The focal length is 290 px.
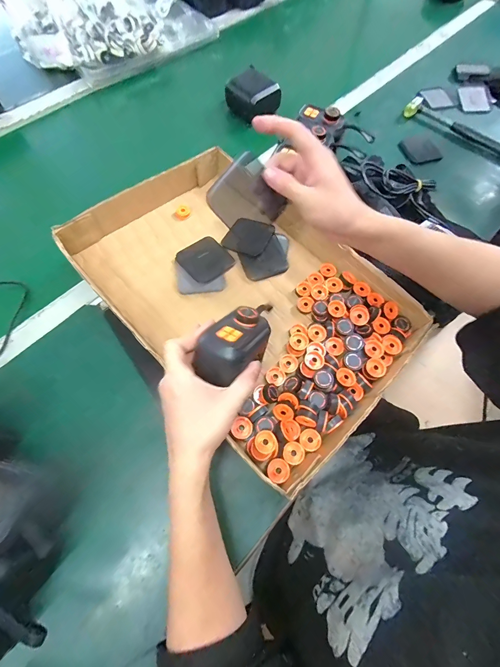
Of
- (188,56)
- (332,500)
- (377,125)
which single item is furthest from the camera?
(188,56)

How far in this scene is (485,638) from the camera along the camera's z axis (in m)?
0.176

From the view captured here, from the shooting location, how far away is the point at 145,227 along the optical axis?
1.612 ft

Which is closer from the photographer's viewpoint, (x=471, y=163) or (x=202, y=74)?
(x=471, y=163)

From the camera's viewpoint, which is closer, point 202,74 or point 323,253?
point 323,253

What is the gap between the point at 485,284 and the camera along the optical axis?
0.327m

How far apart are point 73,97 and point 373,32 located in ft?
4.066

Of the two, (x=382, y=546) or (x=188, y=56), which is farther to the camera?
(x=188, y=56)

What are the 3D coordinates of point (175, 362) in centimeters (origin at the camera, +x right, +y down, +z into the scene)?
(-7.1, 2.7, 27.8)

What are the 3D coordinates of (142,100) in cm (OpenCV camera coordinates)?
(-26.3, -57.1, 72.1)

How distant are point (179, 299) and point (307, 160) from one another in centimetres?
25.1

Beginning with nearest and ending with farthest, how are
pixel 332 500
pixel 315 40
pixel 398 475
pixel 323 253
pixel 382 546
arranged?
pixel 382 546, pixel 398 475, pixel 332 500, pixel 323 253, pixel 315 40

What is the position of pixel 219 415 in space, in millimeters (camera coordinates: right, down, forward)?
(-29, 77, 277)

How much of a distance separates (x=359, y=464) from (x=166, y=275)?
404 mm

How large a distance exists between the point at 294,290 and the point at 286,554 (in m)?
0.387

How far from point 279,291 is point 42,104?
65.0cm

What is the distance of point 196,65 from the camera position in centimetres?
70.1

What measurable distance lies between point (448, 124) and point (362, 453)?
2.299 feet

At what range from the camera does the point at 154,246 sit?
0.477 meters

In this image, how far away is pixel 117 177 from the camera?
2.677 ft

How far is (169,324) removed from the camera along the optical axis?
1.394 feet

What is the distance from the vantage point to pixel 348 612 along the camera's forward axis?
27.0 cm

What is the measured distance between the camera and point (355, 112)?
0.660 m
